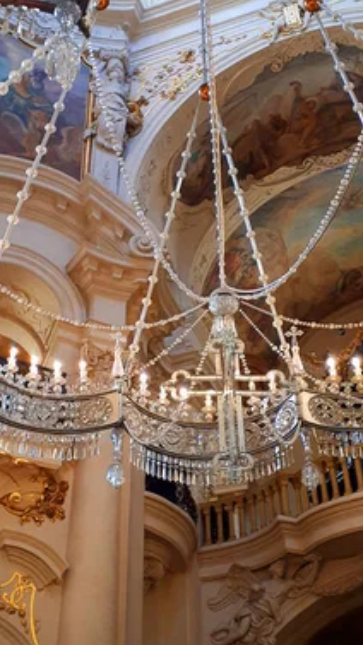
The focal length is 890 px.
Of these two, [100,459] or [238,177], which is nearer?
[100,459]

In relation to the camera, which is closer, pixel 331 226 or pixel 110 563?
pixel 110 563

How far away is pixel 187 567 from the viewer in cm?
929

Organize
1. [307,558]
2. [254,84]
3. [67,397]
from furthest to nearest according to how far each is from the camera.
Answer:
[254,84]
[307,558]
[67,397]

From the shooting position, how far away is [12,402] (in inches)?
199

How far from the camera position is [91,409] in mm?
5219

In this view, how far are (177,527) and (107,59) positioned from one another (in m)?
5.79

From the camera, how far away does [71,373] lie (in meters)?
8.34

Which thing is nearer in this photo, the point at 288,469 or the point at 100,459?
the point at 100,459

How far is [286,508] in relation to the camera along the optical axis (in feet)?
31.3

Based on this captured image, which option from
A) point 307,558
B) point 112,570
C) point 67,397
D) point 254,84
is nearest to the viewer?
point 67,397

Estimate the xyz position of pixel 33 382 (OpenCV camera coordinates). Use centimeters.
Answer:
(-87, 35, 527)

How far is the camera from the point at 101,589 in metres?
6.99

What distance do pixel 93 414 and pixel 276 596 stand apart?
4.86m

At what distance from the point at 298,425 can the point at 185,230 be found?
6550 millimetres

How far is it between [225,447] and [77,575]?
8.46ft

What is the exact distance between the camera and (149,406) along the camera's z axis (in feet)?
17.9

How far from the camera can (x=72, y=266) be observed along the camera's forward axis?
8.98 meters

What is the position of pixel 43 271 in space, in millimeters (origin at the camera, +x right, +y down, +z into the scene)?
(-1366, -509, 8922)

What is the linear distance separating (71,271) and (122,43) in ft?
12.4

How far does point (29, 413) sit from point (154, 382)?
4759mm

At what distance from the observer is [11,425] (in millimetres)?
4976

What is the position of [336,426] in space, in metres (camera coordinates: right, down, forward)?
(0.90, 0.61, 5.19)
